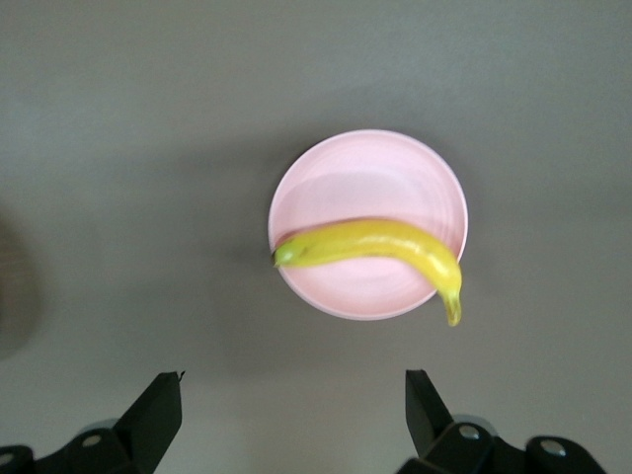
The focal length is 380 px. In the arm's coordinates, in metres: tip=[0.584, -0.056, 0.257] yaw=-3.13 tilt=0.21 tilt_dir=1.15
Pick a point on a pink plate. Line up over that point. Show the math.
Pink plate: at (360, 173)
Spot straight below the gripper: (325, 228)
Error right in the image: about 0.035 m
Error up in the image: about 0.051 m
Image right, in the arm's axes = (cos(yaw), sin(yaw)) = (cos(-3.13), sin(-3.13)) = (-1.000, -0.012)
Image up, in the arm's axes = (-sin(yaw), cos(yaw)) = (0.012, -1.000)
Move = error right * image right + error up * image up = 0.035 * (-1.000, -0.012) + 0.051 * (0.012, -1.000) = (-0.034, -0.051) m
Target = tip + move = (0.584, -0.056) + (-0.034, -0.051) = (0.550, -0.107) m
Distance to move = sqrt((-0.034)^2 + (-0.051)^2) = 0.061 m
Lined up already (within 0.02 m)? 0.061 >= 0.02, so no
